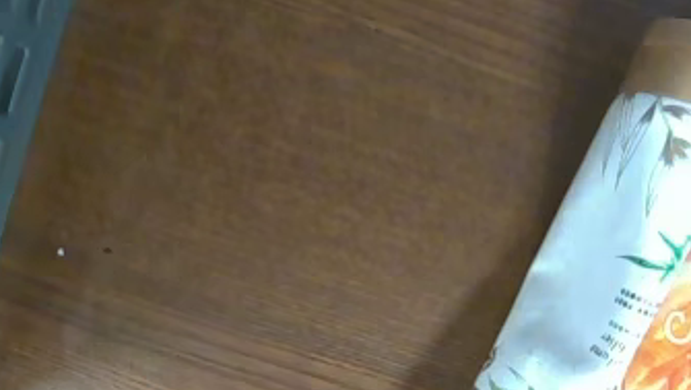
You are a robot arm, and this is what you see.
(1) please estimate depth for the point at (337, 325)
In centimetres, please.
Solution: 29.1
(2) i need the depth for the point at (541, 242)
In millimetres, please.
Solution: 287
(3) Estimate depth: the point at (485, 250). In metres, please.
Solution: 0.289
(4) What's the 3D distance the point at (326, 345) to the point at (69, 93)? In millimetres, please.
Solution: 161
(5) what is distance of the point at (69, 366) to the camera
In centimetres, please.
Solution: 29.7
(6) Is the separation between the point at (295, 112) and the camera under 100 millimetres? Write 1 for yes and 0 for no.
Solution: 0
